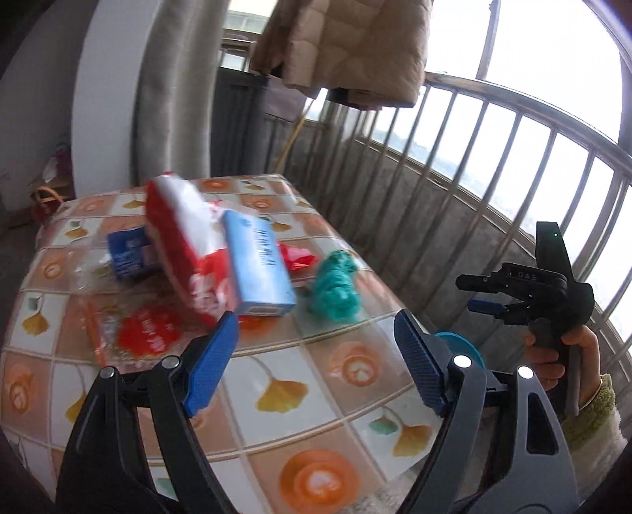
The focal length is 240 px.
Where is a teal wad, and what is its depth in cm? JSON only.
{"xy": [336, 291], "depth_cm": 26.7}
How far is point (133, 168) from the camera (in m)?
0.695
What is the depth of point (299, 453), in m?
0.152
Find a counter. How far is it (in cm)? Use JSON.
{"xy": [277, 415], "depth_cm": 17.9}
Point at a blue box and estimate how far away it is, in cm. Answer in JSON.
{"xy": [259, 265], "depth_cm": 26.6}
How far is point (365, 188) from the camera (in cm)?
130.2
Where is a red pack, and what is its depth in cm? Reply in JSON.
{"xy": [182, 241], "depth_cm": 16.4}
